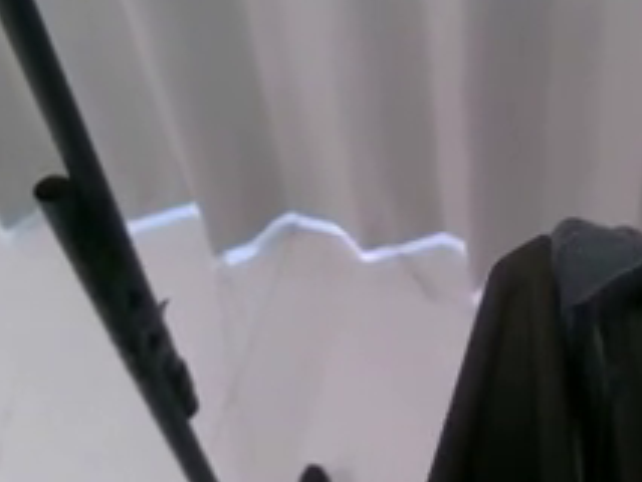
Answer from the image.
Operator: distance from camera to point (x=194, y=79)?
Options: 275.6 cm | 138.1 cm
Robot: 138.1 cm
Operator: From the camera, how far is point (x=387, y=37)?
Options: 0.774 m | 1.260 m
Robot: 1.260 m
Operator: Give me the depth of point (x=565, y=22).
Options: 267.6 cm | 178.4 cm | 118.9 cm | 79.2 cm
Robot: 118.9 cm
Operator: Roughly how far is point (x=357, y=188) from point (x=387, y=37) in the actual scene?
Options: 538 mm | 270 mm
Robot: 270 mm
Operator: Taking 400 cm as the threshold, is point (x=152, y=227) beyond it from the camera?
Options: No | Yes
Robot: No
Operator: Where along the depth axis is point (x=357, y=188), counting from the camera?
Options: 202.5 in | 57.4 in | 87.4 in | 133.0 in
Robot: 57.4 in
